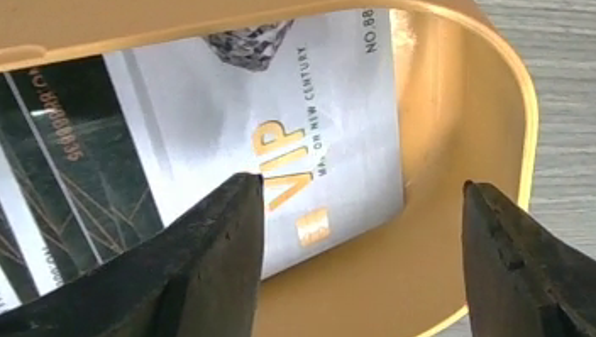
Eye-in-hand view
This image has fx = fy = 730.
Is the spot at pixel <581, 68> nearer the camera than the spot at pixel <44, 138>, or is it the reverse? the spot at pixel <44, 138>
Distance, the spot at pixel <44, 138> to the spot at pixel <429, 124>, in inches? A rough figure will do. 4 inches
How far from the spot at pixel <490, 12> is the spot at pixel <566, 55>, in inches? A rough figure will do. 1 inch
